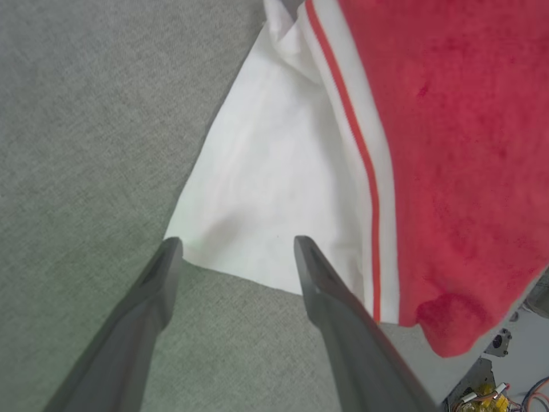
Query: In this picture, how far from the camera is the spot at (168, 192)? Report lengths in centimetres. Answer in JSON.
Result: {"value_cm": 13.5}
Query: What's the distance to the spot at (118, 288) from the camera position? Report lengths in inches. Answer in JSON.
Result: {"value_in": 5.0}
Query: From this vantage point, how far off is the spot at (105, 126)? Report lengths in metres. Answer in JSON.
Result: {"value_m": 0.127}
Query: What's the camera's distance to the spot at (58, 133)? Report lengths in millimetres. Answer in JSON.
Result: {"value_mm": 120}
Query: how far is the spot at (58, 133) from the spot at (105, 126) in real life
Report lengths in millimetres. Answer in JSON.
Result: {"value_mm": 21}
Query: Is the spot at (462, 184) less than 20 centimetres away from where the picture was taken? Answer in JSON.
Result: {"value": true}
